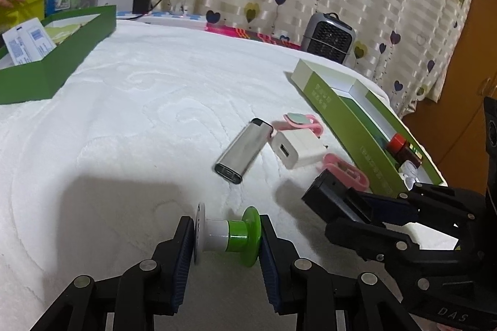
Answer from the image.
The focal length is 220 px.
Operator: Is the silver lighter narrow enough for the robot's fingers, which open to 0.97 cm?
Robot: No
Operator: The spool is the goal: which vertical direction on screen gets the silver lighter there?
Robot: down
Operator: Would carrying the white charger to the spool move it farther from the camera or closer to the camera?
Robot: closer
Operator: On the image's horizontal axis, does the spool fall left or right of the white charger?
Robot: left
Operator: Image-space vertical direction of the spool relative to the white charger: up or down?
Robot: down
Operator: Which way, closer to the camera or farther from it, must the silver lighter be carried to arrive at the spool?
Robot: closer
